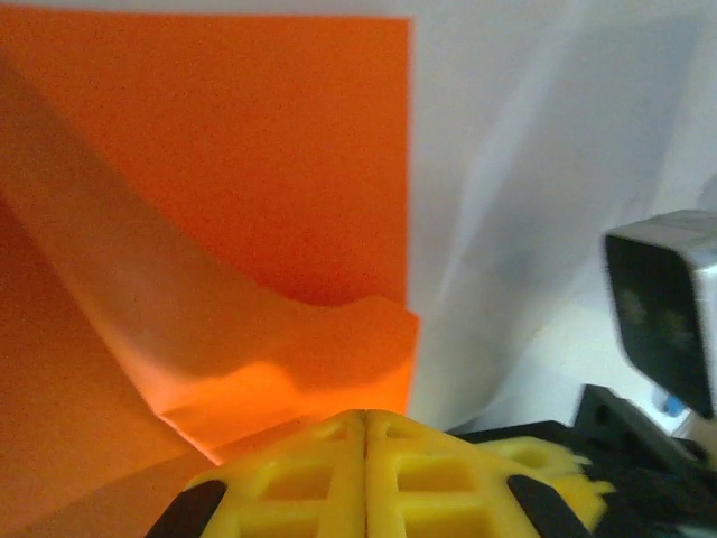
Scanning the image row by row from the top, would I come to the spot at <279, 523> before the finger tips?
no

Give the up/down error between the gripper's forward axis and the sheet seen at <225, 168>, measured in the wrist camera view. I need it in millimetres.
56 mm up

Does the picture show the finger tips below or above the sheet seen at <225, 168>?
below

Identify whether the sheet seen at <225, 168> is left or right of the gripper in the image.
left

